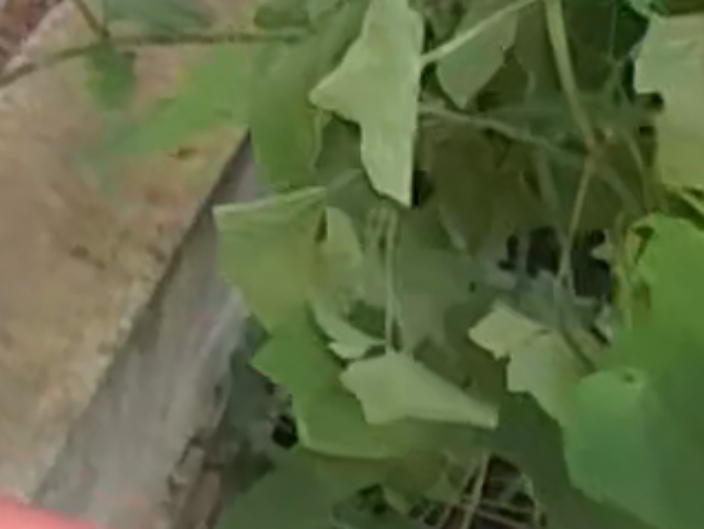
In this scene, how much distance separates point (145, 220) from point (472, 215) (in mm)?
216

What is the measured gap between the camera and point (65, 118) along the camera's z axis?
3.127ft

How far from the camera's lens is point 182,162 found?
0.95 meters

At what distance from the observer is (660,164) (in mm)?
436

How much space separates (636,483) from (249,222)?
31.4 cm

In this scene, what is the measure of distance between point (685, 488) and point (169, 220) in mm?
529

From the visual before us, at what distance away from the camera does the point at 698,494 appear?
0.43 metres

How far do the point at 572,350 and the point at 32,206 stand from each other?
1.683 feet

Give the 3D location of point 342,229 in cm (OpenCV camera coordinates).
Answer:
(-0.5, -1.7, 71.1)

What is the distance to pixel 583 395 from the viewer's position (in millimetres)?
446

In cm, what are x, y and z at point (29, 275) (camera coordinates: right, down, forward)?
(-18.8, 0.6, 85.9)

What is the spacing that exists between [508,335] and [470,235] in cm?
32.3

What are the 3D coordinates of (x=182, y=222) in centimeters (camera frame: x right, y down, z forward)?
(-10.5, -2.6, 91.1)

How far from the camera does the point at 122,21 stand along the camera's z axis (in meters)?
0.73

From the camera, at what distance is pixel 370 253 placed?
0.71m

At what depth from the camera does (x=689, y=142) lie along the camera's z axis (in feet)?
1.38

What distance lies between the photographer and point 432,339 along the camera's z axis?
0.65m

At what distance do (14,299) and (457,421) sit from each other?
0.37 m
